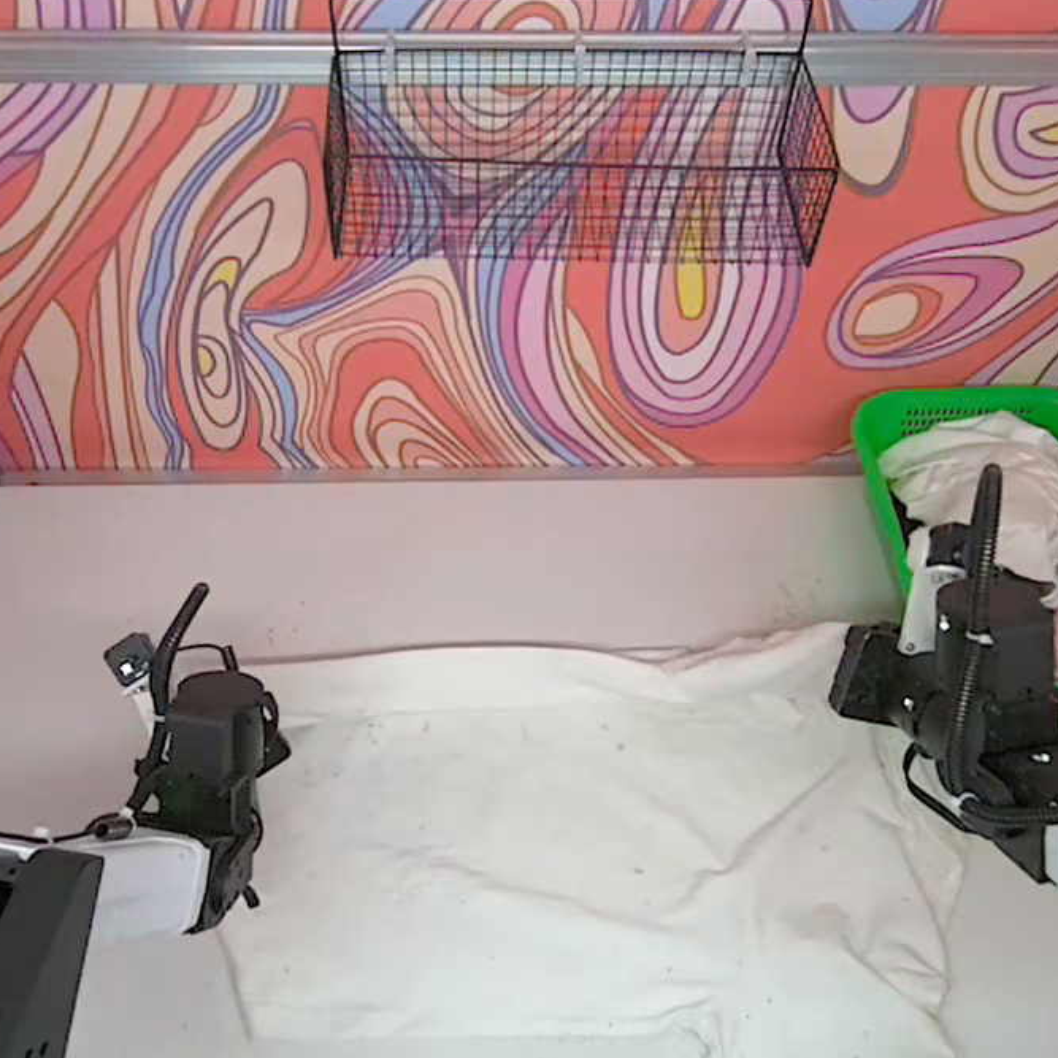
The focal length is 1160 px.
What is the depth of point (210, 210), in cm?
105.2
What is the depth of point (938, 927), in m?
0.91
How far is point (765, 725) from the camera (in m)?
1.04
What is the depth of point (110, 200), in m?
1.04
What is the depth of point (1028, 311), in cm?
114.3
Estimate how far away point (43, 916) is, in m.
0.49
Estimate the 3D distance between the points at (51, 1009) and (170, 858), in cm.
17.1
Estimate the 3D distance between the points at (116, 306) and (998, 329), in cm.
86.9
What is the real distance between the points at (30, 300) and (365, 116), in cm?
37.6
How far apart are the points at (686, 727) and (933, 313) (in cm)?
48.8
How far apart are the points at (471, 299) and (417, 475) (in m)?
0.23
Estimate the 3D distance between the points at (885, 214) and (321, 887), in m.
0.77
